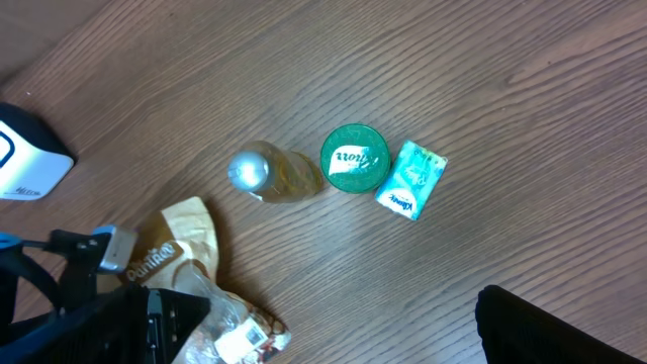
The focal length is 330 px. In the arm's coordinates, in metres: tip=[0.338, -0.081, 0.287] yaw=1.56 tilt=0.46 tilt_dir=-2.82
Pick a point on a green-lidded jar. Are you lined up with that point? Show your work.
Green-lidded jar: pixel (356, 157)
Where the gripper would land: (361, 211)
Offset right in the image ≈ -0.002 m
Offset up in the image ≈ 0.058 m
Image right, in the arm's axes = (cos(yaw), sin(yaw)) = (cos(1.56), sin(1.56)) = (0.011, 1.000)
Image up, in the arm's axes = (-sin(yaw), cos(yaw)) = (-1.000, 0.011)
Move = offset right × image right + offset up × image up = -0.002 × (0.011, 1.000) + 0.058 × (-1.000, 0.011) = (-0.058, -0.001) m
Goal = tip + move = (0.338, -0.081) + (-0.058, -0.001) = (0.280, -0.082) m
Distance to move = √((-0.058)² + (-0.001)²) = 0.058 m
Lined up (within 0.02 m)? 0.058 ≥ 0.02, so no
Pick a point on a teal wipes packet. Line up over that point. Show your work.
Teal wipes packet: pixel (405, 190)
Where the gripper would land: (361, 211)
Offset right in the image ≈ 0.048 m
Offset up in the image ≈ 0.027 m
Image right, in the arm's axes = (cos(yaw), sin(yaw)) = (cos(1.56), sin(1.56)) = (0.011, 1.000)
Image up, in the arm's axes = (-sin(yaw), cos(yaw)) = (-1.000, 0.011)
Move = offset right × image right + offset up × image up = 0.048 × (0.011, 1.000) + 0.027 × (-1.000, 0.011) = (-0.026, 0.048) m
Goal = tip + move = (0.338, -0.081) + (-0.026, 0.048) = (0.312, -0.033) m
Distance to move = √((-0.026)² + 0.048²) = 0.055 m
Already lined up (within 0.02 m)? 0.055 ≥ 0.02, so no
